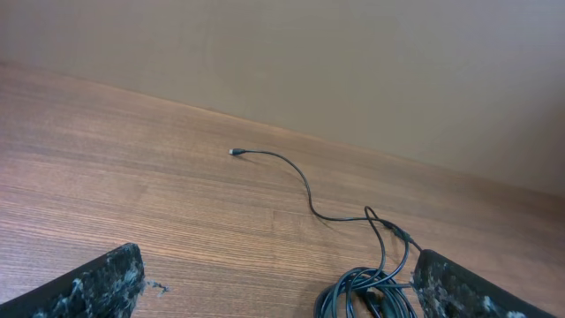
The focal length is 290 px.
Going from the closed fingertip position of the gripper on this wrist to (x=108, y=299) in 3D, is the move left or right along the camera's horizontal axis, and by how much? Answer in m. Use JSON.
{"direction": "left", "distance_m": 0.047}

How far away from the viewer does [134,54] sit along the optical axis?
0.54 m

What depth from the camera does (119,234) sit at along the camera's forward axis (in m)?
0.28

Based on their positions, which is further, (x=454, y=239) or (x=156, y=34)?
(x=156, y=34)

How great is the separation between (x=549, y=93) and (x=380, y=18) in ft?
1.47

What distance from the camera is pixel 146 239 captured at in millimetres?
289

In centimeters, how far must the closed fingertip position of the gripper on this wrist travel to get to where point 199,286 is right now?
20.4

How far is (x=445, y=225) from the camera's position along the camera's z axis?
492mm

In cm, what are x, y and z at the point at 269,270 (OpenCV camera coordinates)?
(-1.4, 11.8, 30.3)

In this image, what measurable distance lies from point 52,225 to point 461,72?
0.72 metres

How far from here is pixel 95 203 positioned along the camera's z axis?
12.11 inches

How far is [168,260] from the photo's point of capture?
27.7cm

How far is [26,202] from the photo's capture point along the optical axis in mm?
283

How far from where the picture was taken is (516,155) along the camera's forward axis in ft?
2.39

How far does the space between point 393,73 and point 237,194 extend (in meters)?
0.42

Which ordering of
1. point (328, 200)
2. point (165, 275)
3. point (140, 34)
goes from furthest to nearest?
point (140, 34) > point (328, 200) > point (165, 275)

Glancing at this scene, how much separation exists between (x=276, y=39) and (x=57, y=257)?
46.5cm

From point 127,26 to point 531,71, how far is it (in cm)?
82.2

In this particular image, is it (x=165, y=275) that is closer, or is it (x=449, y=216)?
(x=165, y=275)

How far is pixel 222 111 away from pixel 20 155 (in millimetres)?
342

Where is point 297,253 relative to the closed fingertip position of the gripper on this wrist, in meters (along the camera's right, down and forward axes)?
(0.018, 0.076, 0.240)

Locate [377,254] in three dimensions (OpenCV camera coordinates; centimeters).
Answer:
(12.4, 12.5, 37.6)

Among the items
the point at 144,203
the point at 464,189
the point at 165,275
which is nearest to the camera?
the point at 165,275

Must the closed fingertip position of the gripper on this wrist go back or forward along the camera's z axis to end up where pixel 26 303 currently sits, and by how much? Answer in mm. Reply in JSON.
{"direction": "back", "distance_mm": 39}

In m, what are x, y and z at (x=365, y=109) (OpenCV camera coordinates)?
(0.182, -0.110, 0.631)

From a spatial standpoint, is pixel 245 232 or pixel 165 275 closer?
pixel 165 275

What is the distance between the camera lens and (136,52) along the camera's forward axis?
0.54 metres
